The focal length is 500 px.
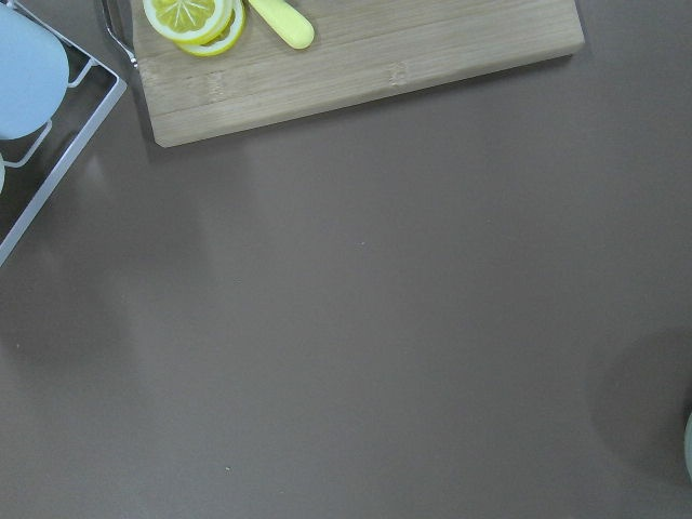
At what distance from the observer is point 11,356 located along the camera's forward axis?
0.382 metres

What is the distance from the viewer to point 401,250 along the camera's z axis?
1.264 ft

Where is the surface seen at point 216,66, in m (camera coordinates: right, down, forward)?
(-0.095, -0.144, 0.369)

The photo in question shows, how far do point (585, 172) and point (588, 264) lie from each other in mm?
71

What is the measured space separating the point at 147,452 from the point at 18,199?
213 millimetres

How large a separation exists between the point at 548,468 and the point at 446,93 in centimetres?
29.9

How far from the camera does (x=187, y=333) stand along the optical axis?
0.383 metres

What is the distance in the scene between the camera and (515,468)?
15.15 inches

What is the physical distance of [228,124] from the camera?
0.369 metres

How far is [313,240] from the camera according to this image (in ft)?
1.262

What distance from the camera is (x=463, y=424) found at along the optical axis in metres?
0.385

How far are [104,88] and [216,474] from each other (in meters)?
0.303

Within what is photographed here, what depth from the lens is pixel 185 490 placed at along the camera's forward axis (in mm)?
382

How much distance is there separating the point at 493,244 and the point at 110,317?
297mm

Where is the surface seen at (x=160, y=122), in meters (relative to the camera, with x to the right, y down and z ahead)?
(-0.136, -0.102, 0.368)

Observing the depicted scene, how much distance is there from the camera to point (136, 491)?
38.1cm

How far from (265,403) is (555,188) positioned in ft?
0.907

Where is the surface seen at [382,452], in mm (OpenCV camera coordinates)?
(27, 145, 384)
